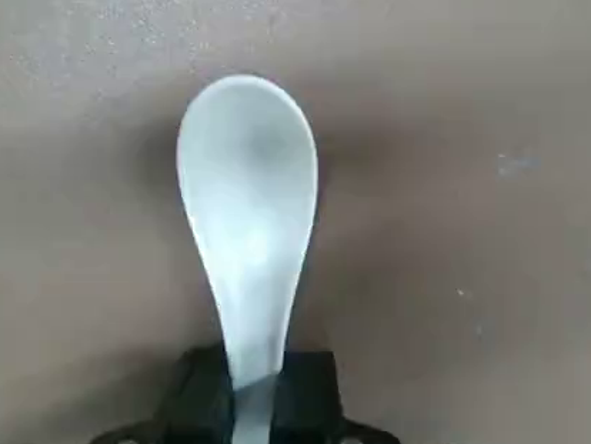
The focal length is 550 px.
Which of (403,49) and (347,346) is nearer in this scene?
(403,49)

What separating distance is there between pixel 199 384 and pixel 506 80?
11.3 centimetres

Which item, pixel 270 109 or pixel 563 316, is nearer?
pixel 270 109

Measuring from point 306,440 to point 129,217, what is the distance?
0.079m

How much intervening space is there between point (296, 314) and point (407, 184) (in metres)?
0.050

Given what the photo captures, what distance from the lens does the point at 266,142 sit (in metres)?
0.140

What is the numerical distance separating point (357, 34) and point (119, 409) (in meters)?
0.129

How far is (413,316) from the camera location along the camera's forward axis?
0.167 m

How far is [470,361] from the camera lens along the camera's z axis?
0.563 ft

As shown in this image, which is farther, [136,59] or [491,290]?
[491,290]

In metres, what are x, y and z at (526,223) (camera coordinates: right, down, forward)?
(0.067, 0.000, 0.162)

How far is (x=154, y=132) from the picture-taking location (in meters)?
0.149

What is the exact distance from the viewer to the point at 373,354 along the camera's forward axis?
0.554 feet

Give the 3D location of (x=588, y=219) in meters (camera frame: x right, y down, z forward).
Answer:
(0.087, -0.001, 0.162)

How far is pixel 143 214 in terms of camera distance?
0.154 metres

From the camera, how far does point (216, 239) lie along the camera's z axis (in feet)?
0.460

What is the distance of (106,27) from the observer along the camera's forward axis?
14.1 cm

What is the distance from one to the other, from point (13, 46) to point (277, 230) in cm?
8.4

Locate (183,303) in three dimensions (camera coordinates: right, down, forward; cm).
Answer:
(-3.3, 2.4, 16.1)

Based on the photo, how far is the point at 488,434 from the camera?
17.9 centimetres

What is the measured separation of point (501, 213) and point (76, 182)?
121 mm
